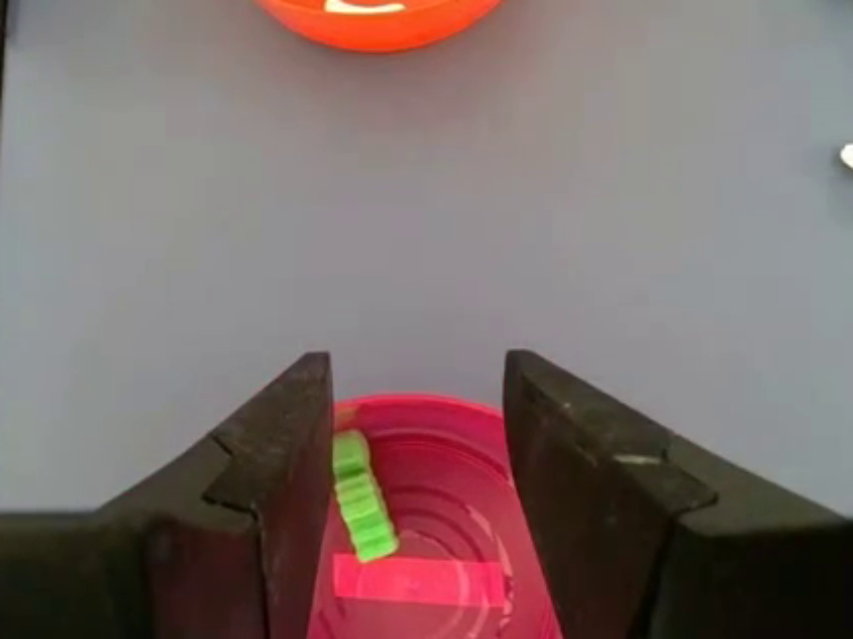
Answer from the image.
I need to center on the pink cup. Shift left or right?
right
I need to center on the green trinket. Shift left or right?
left
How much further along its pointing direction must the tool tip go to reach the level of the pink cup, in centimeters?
5.7 centimeters
